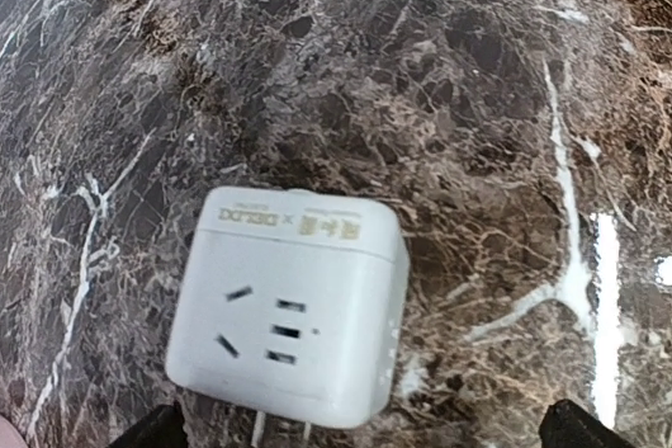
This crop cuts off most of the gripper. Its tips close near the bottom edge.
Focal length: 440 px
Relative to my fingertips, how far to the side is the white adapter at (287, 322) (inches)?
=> 0.8in left
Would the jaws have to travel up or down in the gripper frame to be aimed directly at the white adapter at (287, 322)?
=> up
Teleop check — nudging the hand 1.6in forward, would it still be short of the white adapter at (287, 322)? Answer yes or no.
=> no
